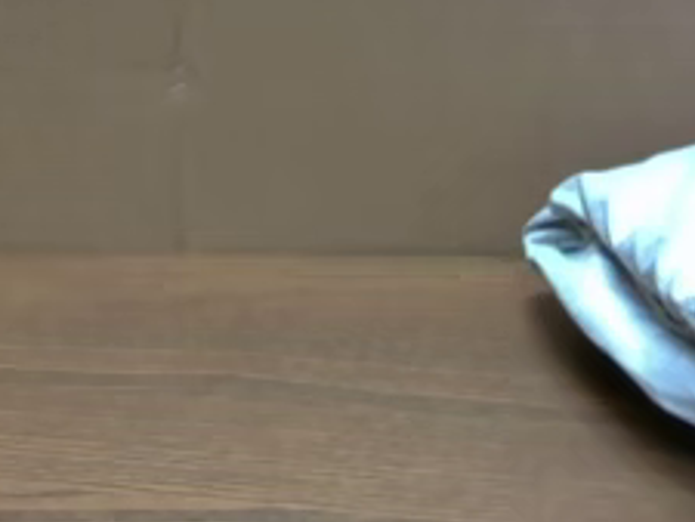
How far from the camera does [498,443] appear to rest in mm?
464

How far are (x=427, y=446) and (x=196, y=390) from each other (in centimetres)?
11.5

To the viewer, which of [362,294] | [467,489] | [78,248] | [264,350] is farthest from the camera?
[78,248]

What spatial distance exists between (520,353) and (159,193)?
23.9 cm

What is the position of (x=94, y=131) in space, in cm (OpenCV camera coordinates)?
(-15.7, -8.1, 60.9)

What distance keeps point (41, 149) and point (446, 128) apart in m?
0.246

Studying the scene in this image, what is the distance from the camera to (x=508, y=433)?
1.542 feet

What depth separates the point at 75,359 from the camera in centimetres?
51.5

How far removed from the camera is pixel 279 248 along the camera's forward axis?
0.646 metres

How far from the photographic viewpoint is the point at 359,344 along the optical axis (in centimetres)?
54.0

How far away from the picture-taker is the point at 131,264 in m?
0.629

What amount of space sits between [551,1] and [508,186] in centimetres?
10.8

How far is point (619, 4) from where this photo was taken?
577mm

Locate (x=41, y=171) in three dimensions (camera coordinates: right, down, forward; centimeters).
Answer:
(-19.6, -5.8, 62.2)

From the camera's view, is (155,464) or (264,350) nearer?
(155,464)

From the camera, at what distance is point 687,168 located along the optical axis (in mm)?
521

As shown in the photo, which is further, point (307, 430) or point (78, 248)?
point (78, 248)

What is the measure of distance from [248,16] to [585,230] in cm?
21.5

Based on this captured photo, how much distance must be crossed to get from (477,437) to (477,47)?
0.753 feet

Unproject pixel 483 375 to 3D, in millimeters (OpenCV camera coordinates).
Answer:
(62, 56, 517)

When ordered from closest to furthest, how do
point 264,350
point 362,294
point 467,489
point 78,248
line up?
point 467,489, point 264,350, point 362,294, point 78,248

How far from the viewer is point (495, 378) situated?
20.25 inches

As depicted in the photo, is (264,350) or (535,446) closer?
(535,446)
